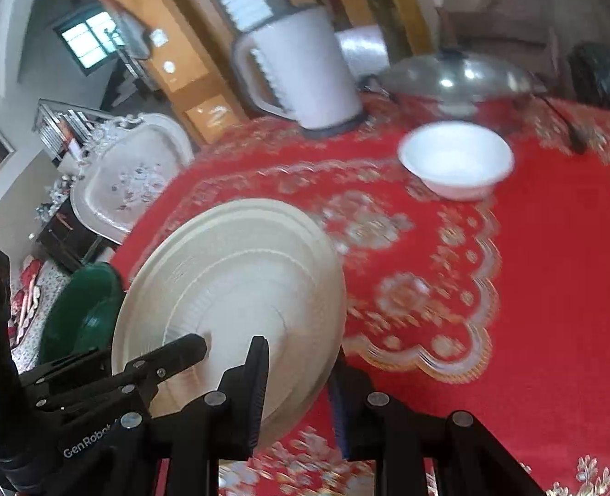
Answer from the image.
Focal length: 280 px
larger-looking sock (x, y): not in the image
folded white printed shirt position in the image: folded white printed shirt not found
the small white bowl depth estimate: 29.7 cm
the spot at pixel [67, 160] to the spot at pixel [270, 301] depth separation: 222.6 cm
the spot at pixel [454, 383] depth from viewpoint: 17.0 cm
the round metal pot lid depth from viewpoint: 38.2 cm
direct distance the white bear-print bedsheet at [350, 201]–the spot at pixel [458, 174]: no white bear-print bedsheet in view
